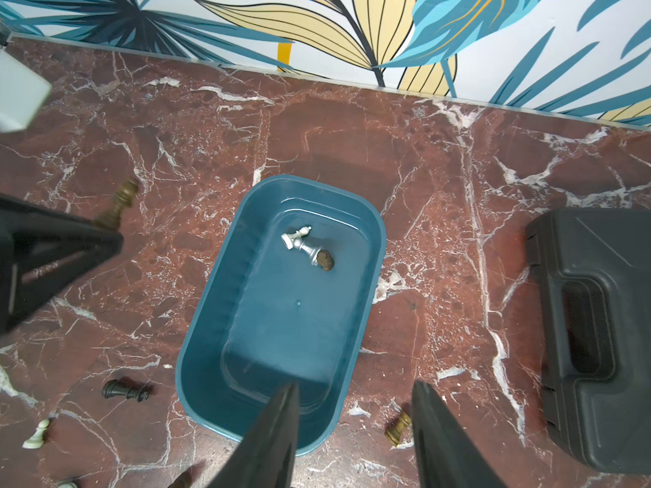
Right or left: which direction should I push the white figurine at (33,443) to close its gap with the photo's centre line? right
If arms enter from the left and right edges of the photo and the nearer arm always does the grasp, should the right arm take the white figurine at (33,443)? no
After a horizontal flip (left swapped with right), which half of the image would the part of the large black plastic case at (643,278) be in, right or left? left
